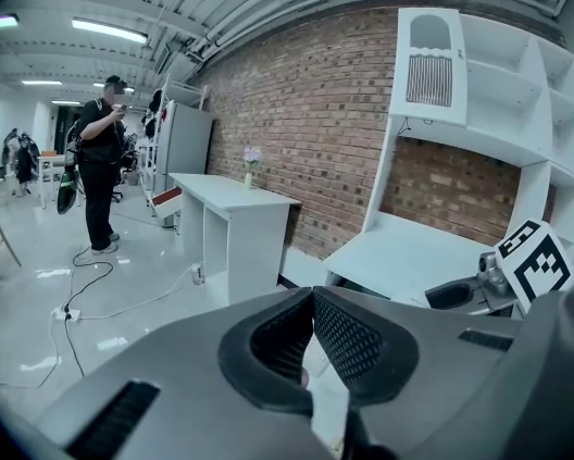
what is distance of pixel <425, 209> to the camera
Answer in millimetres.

692 millimetres

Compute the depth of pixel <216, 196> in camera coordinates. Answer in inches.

36.0 inches

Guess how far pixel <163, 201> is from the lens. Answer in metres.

1.230 metres

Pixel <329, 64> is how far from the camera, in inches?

32.0 inches

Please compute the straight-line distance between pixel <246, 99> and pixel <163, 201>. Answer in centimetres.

128.1 centimetres

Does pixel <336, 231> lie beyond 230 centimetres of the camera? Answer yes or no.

no

